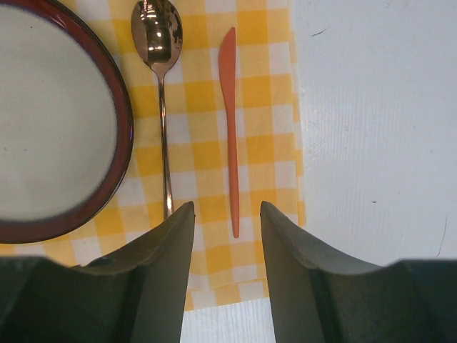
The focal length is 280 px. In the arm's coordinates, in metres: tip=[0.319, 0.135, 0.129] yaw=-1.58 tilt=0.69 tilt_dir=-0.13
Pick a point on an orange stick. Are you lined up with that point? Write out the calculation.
Orange stick: at (227, 53)
Spot straight below the gripper: (216, 171)
Gap right in the picture: about 0.010 m
Gap up in the picture: about 0.100 m
Picture right, in the arm's axes = (cos(yaw), sin(yaw)) = (cos(-1.58), sin(-1.58)) = (-0.009, -1.000)
Picture up, in the arm's axes = (-sin(yaw), cos(yaw)) = (1.000, -0.009)
Move = gap right * picture right + gap up * picture up = 0.010 * (-0.009, -1.000) + 0.100 * (1.000, -0.009) = (0.100, -0.011) m
Target = tip + move = (0.319, 0.135) + (0.100, -0.011) = (0.419, 0.124) m
Length of the move = sqrt(0.100^2 + (-0.011)^2) = 0.101 m
Lined up (within 0.02 m)? 0.101 >= 0.02, so no
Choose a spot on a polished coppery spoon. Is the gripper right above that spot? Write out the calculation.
Polished coppery spoon: at (156, 21)
Spot straight below the gripper: (216, 171)
Gap right in the picture: about -0.044 m
Gap up in the picture: about 0.117 m
Picture right, in the arm's axes = (cos(yaw), sin(yaw)) = (cos(-1.58), sin(-1.58)) = (-0.009, -1.000)
Picture up, in the arm's axes = (-sin(yaw), cos(yaw)) = (1.000, -0.009)
Move = gap right * picture right + gap up * picture up = -0.044 * (-0.009, -1.000) + 0.117 * (1.000, -0.009) = (0.117, 0.043) m
Target = tip + move = (0.319, 0.135) + (0.117, 0.043) = (0.436, 0.178) m
Length of the move = sqrt(0.117^2 + 0.043^2) = 0.125 m
Lined up (within 0.02 m)? 0.125 >= 0.02, so no
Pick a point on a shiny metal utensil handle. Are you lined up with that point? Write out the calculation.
Shiny metal utensil handle: at (168, 200)
Spot straight below the gripper: (216, 171)
Gap right in the picture: about -0.044 m
Gap up in the picture: about -0.026 m
Picture right, in the arm's axes = (cos(yaw), sin(yaw)) = (cos(-1.58), sin(-1.58)) = (-0.009, -1.000)
Picture up, in the arm's axes = (-sin(yaw), cos(yaw)) = (1.000, -0.009)
Move = gap right * picture right + gap up * picture up = -0.044 * (-0.009, -1.000) + (-0.026) * (1.000, -0.009) = (-0.026, 0.044) m
Target = tip + move = (0.319, 0.135) + (-0.026, 0.044) = (0.293, 0.179) m
Length of the move = sqrt((-0.026)^2 + 0.044^2) = 0.051 m
Lined up (within 0.02 m)? 0.051 >= 0.02, so no
